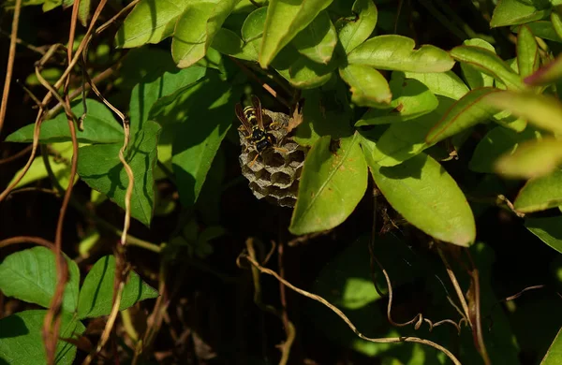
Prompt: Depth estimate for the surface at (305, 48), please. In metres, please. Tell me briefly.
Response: It's roughly 0.262m from the lens.

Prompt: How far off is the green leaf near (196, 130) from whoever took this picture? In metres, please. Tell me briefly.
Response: That's 0.317m.

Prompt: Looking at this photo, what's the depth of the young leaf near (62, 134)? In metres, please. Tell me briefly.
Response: Depth: 0.317m.

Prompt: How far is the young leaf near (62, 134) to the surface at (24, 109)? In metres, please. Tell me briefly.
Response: Looks like 0.094m.

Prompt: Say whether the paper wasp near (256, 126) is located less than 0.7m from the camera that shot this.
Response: Yep

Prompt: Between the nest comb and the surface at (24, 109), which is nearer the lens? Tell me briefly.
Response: The nearer one is the nest comb.

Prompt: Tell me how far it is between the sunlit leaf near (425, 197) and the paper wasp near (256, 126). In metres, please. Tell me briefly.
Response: It comes to 0.058m.

